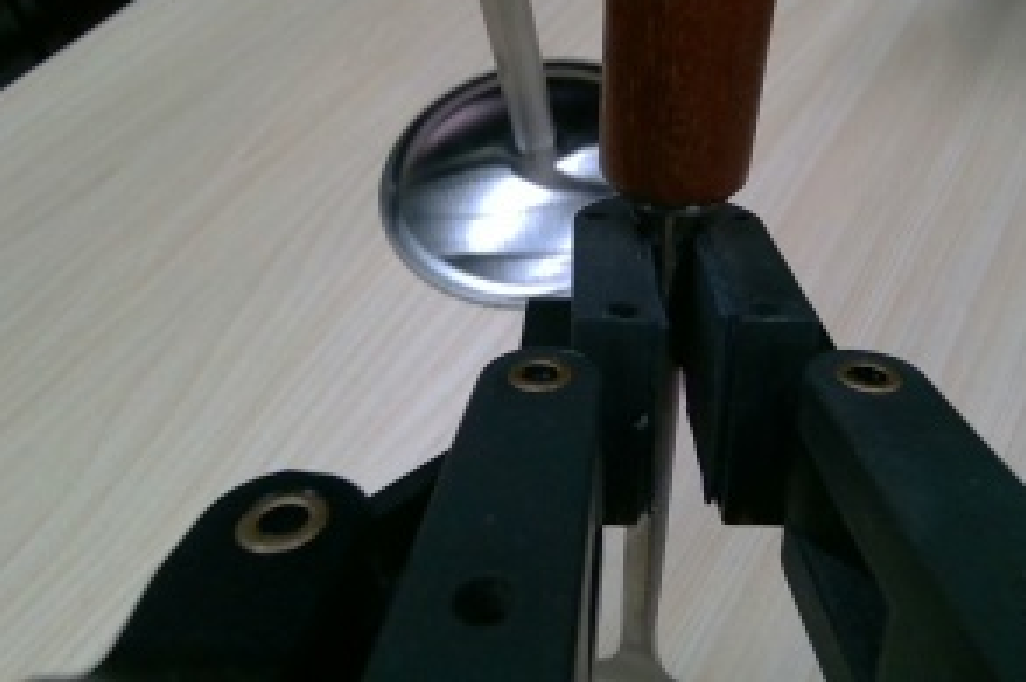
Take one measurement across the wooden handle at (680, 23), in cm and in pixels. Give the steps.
Real size ~ 1.9 cm
Endpoints: (607, 21), (768, 27)
Size in the image = sqrt((768 - 607)**2 + (27 - 21)**2) = 161 px
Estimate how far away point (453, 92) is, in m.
0.38
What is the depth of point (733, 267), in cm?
9.1
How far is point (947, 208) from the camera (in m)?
0.32
